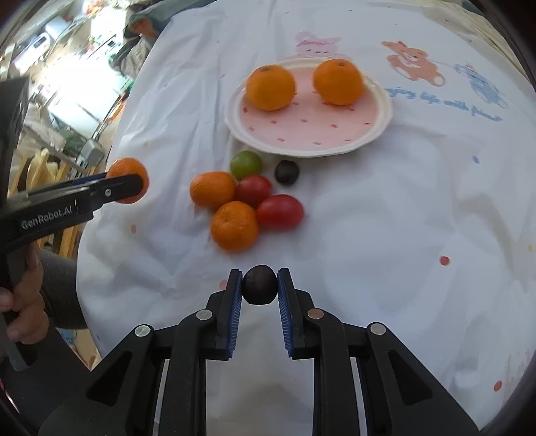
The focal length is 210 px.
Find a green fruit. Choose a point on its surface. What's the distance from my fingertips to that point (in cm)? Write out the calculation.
Where the fingertips would meet: pixel (261, 280), depth ≈ 12.9 cm
Green fruit: pixel (246, 164), depth ≈ 19.4 cm
Ahead = object depth − fingertip depth = 19.4 − 12.9 = 6.5 cm
Right of the fingertips ≈ -1.4 cm
Down from the fingertips ≈ -9.3 cm
Straight-line distance = √(ahead² + right² + down²) = √(6.5² + (-1.4)² + (-9.3)²) = 11.4 cm
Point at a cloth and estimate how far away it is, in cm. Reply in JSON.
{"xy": [415, 235], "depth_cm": 13.7}
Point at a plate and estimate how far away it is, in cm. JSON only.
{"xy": [311, 127], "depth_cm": 21.3}
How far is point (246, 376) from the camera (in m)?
0.127
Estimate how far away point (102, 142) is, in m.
1.532
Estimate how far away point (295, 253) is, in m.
0.167
